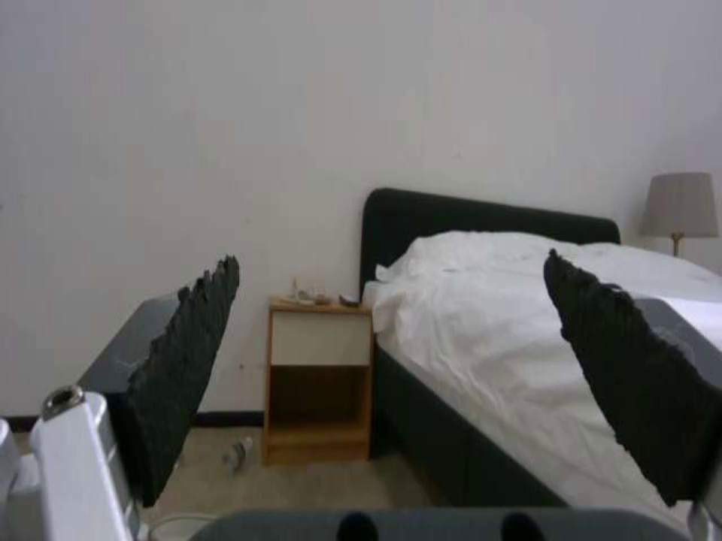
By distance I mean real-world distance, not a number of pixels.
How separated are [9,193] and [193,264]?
67.2 cm

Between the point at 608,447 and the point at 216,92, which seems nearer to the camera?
the point at 608,447

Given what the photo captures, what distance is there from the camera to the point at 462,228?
1818 mm

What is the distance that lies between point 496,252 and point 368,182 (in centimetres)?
62.6

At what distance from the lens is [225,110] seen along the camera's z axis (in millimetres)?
1548

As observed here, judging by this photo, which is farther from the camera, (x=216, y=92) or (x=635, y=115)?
(x=635, y=115)

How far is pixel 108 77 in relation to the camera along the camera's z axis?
1435 mm

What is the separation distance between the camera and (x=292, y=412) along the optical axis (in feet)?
5.00

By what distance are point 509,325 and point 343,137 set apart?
1191 mm

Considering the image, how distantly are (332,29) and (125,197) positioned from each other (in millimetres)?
1018

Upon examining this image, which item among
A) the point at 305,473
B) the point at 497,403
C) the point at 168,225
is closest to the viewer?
the point at 497,403

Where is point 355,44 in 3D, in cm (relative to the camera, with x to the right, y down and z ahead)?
(-3.3, -76.0, 164.5)

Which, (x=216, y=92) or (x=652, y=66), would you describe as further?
(x=652, y=66)

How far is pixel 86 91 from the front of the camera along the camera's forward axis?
1422 millimetres

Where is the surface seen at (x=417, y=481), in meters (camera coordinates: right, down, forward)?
(0.197, 0.576, 1.325)

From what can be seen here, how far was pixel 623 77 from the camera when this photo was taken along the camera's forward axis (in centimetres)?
201.1

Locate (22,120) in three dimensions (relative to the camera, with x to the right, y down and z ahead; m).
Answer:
(-1.284, -0.423, 1.381)

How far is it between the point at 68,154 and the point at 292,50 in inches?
37.01

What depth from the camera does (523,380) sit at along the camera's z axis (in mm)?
606

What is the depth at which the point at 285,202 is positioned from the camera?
1642 millimetres

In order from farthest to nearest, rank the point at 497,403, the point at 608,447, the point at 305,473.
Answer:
1. the point at 305,473
2. the point at 497,403
3. the point at 608,447

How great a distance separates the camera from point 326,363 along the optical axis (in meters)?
1.38

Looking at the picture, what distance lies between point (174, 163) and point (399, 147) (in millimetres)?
991
